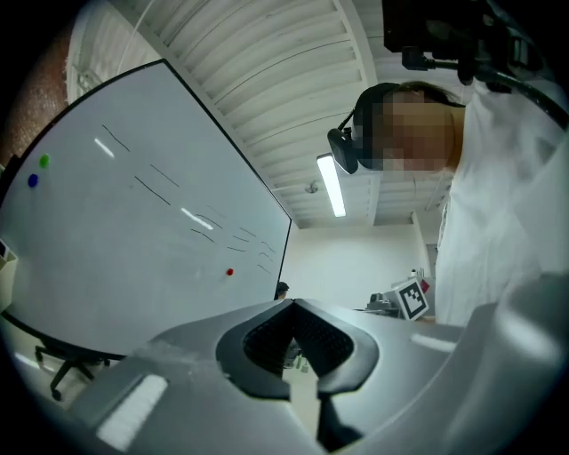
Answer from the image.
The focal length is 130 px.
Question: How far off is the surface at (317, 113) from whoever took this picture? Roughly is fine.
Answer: Depth: 130 cm.

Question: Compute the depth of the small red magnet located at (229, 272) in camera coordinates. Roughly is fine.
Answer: I'd say 55 cm.

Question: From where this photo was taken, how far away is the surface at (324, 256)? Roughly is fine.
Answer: 293 cm.

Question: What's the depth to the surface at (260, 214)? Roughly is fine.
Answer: I'd estimate 77 cm.

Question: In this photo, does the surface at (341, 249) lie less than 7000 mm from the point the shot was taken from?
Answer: Yes.

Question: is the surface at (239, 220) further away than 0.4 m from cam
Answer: Yes.

